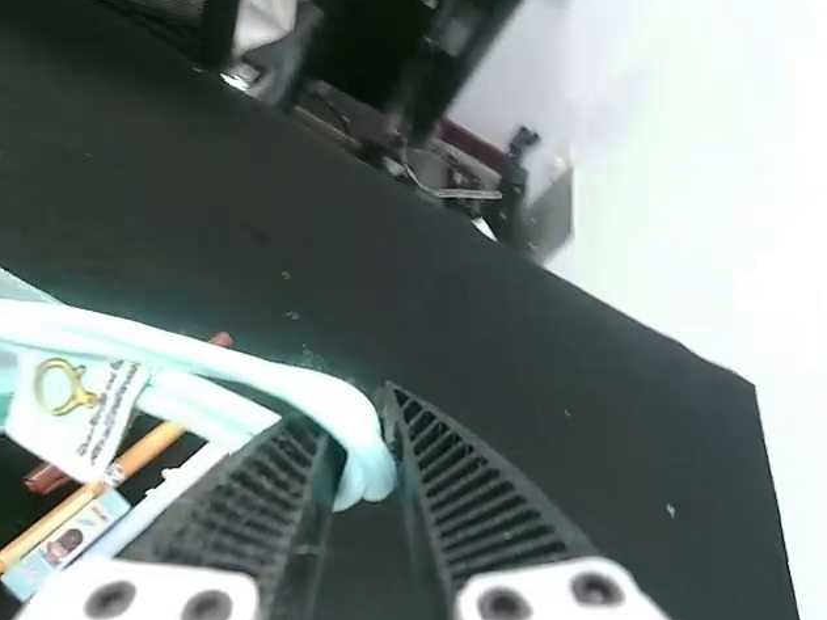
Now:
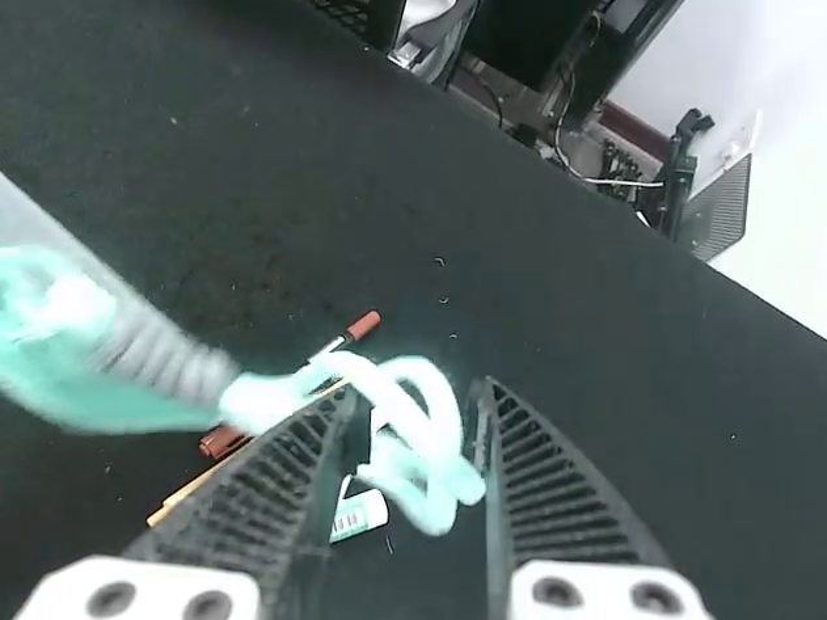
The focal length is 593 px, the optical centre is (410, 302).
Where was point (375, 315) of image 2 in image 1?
[225, 335]
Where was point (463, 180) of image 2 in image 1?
[305, 199]
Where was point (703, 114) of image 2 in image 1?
[531, 132]
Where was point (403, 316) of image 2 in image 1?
[251, 333]
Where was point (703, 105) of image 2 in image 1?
[531, 124]
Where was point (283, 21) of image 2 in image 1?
[108, 46]
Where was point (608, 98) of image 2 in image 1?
[447, 117]
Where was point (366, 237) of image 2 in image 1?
[211, 260]
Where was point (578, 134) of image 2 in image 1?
[423, 150]
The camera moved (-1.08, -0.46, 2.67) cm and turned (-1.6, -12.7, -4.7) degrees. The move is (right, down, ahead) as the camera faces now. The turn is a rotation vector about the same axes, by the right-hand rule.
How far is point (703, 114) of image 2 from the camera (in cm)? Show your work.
In image 1: (531, 132)
Lens distortion: small
With the camera's turn undone = (531, 132) rotated by (1.6, 12.7, 4.7) degrees = (695, 117)
Shift in x = 695 - 703 = -8 px, too small to triangulate
Depth ≈ 211.3 cm
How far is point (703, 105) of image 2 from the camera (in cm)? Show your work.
In image 1: (531, 124)
Lens distortion: small
With the camera's turn undone = (531, 124) rotated by (1.6, 12.7, 4.7) degrees = (695, 108)
Shift in x = 695 - 703 = -8 px, too small to triangulate
Depth ≈ 210.1 cm
